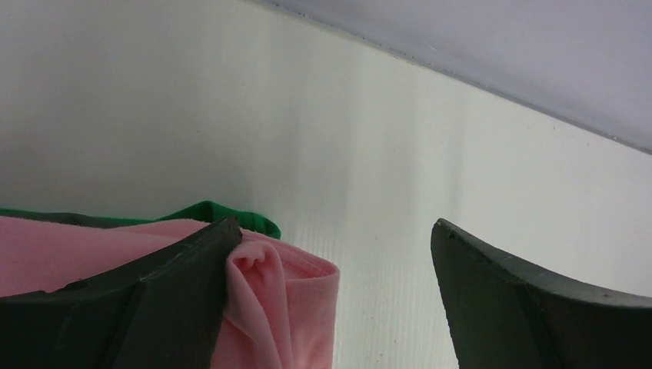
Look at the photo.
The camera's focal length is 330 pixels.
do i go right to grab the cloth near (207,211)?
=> no
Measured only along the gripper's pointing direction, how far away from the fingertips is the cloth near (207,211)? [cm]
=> 1.9 centimetres
